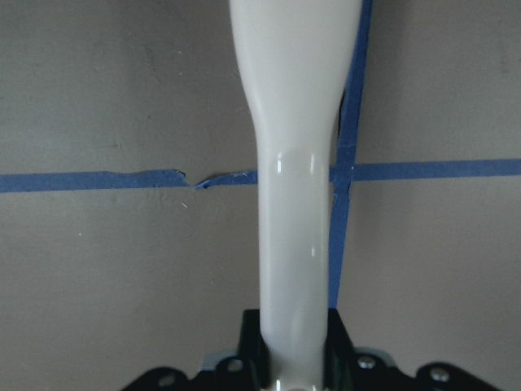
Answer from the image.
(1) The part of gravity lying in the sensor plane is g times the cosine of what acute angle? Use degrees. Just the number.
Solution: 61
